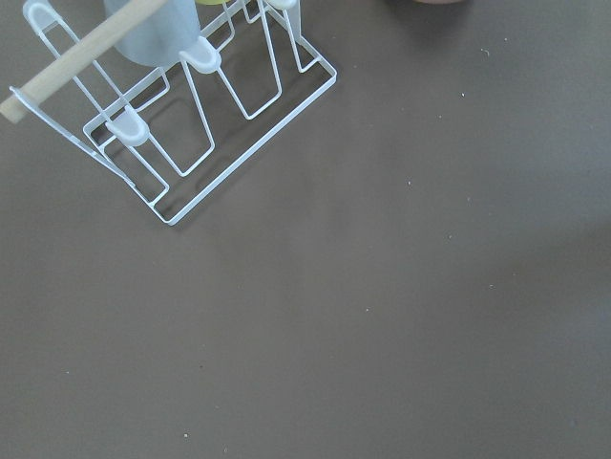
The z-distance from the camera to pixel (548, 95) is 18.1 inches.
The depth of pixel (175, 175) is 17.4 inches.
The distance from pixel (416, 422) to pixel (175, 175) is 12.9 inches.
